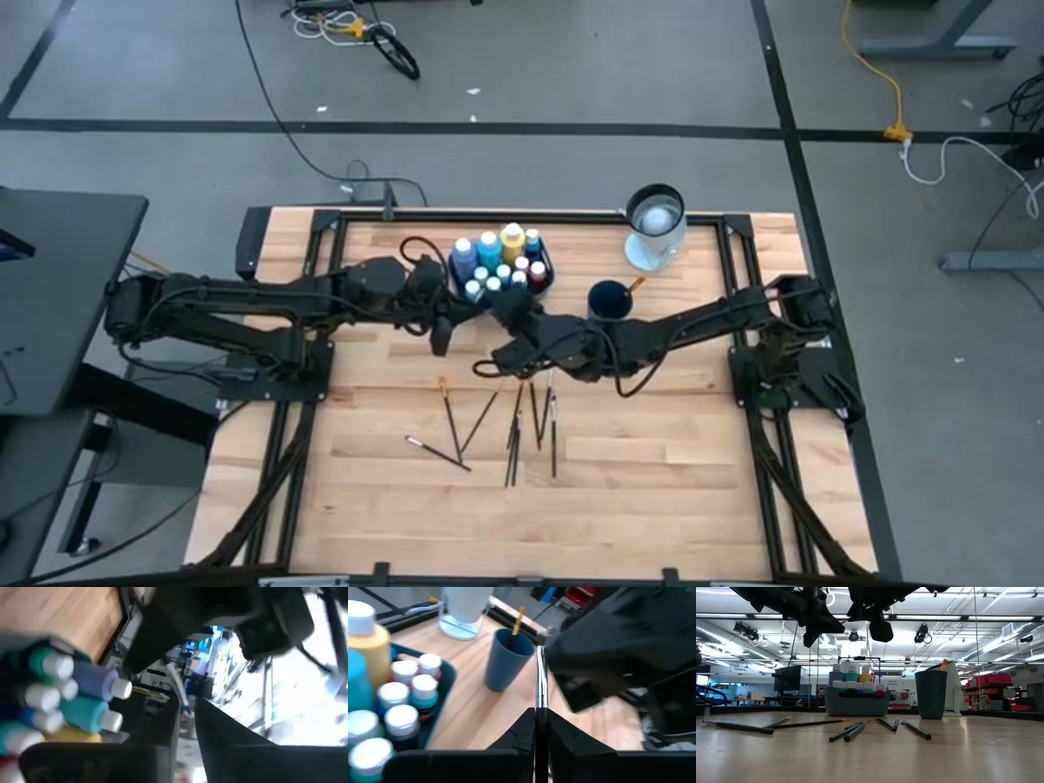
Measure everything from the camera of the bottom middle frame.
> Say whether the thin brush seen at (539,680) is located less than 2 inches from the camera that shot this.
No
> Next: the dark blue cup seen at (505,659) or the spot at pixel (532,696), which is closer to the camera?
The dark blue cup seen at (505,659), I think.
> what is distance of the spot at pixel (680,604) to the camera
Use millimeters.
Looks like 92 millimeters.
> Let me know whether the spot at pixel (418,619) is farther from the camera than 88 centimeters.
No
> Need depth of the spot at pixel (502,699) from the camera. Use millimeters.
Looks like 392 millimeters.
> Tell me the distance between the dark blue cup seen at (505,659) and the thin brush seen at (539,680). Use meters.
Just about 0.236 meters.
